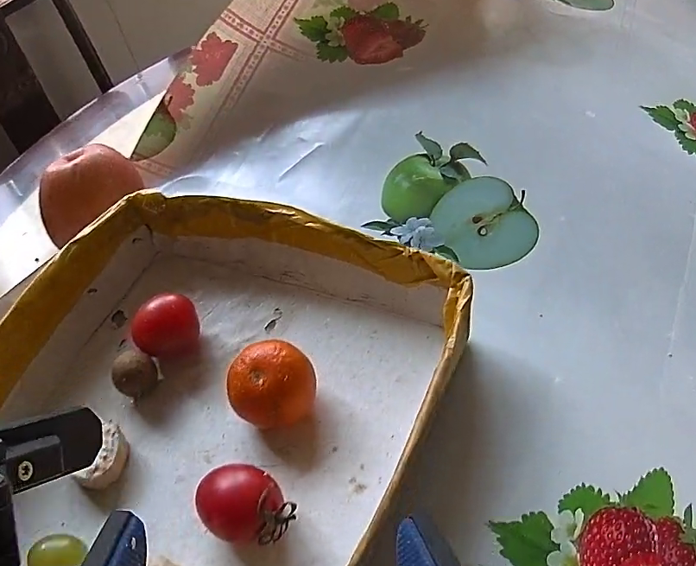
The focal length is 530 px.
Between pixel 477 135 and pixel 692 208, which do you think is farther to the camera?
pixel 477 135

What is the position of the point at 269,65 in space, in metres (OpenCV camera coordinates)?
(-0.052, -0.164, 0.370)

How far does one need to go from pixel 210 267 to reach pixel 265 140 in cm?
11.4

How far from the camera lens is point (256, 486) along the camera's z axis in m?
0.168

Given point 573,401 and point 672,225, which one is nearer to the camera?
point 573,401

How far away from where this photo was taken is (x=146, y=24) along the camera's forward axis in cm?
109.1

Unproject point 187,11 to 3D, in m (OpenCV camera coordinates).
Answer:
(-0.354, -0.677, 1.135)

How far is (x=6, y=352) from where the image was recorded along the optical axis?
214 mm

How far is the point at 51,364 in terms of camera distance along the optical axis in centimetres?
23.6

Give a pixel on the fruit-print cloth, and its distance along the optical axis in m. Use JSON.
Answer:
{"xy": [643, 328], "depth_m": 0.222}

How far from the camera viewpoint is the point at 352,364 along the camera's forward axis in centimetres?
22.9

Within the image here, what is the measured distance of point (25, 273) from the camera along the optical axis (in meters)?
0.373

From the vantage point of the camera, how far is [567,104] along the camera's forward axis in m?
0.302

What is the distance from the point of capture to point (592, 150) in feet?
0.919

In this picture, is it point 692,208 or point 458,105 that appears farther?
point 458,105

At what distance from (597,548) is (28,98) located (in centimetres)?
118.1

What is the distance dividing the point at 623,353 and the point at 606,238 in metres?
0.064

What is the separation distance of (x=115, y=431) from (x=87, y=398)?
0.136 ft
